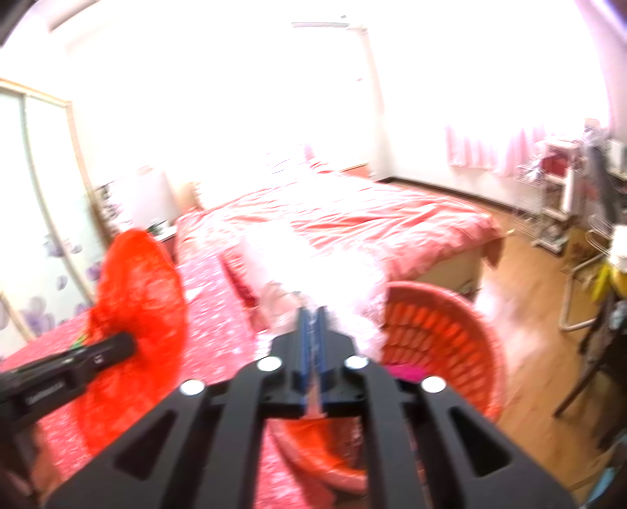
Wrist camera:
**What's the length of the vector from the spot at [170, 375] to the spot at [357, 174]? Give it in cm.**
257.0

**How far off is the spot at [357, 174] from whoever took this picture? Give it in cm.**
248.3

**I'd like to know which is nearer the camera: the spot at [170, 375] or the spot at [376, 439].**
spot at [376, 439]

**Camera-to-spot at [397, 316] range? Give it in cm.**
36.0

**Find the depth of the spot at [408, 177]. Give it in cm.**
287.4

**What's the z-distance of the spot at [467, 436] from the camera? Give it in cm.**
4.7

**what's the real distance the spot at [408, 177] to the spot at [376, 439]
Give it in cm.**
322.4

